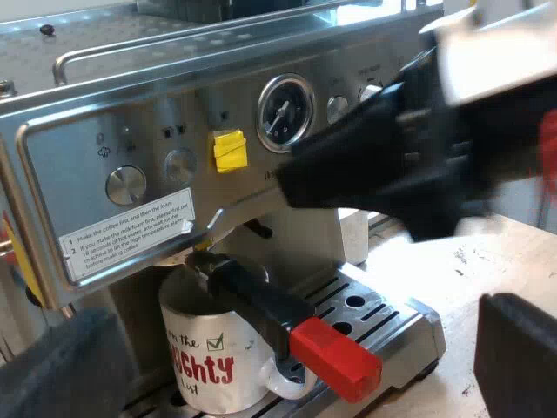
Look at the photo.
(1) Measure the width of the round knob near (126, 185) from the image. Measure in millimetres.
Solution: 19 mm
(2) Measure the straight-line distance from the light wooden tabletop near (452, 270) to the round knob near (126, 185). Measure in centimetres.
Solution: 48.3 cm
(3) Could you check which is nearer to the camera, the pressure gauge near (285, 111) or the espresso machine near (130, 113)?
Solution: The espresso machine
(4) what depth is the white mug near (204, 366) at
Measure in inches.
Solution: 14.6 in
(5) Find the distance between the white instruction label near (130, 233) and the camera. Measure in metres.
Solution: 0.260 m
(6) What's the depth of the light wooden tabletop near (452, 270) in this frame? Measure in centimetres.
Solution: 63.9 cm
